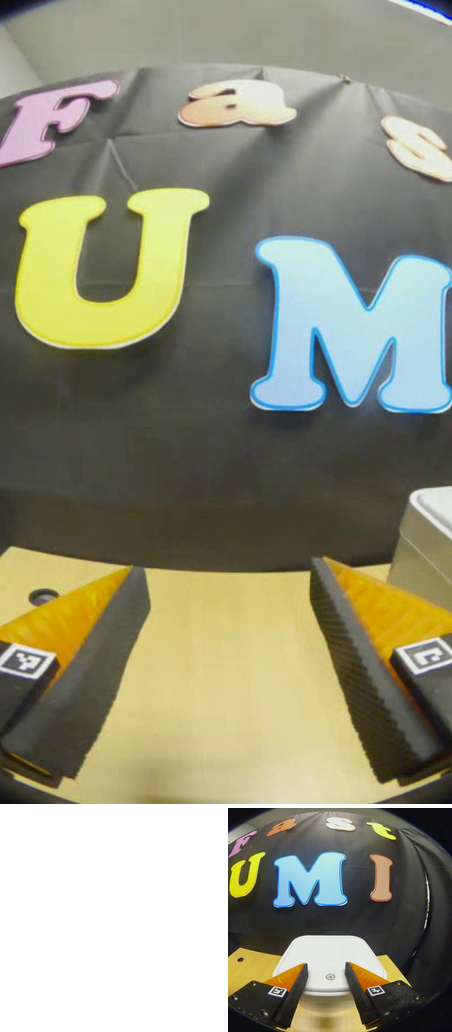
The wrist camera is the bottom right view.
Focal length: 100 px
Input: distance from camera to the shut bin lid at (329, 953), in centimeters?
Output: roughly 20.2 cm
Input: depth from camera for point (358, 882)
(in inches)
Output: roughly 16.9 in
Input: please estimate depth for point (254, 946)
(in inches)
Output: roughly 17.7 in
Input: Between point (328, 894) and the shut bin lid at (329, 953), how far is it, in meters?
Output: roughly 0.287 m
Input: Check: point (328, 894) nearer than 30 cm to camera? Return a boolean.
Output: false
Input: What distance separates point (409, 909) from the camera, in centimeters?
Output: roughly 52.1 cm
